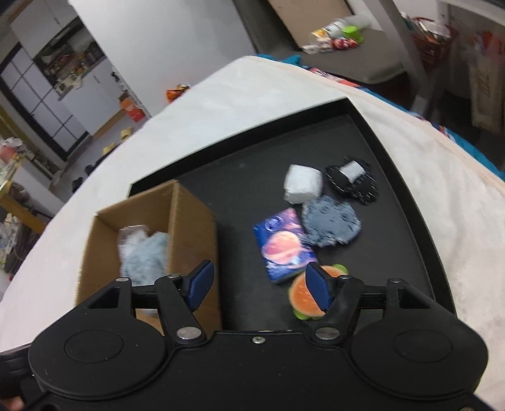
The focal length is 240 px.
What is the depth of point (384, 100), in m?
0.314
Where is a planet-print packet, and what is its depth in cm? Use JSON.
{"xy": [282, 243], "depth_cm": 23.7}
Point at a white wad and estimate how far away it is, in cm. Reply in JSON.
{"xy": [302, 185], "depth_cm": 25.6}
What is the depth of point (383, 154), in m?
0.243
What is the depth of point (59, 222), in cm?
54.4
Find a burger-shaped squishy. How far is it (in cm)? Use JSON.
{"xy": [304, 299], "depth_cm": 19.7}
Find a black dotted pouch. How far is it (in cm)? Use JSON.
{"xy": [353, 181], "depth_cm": 25.0}
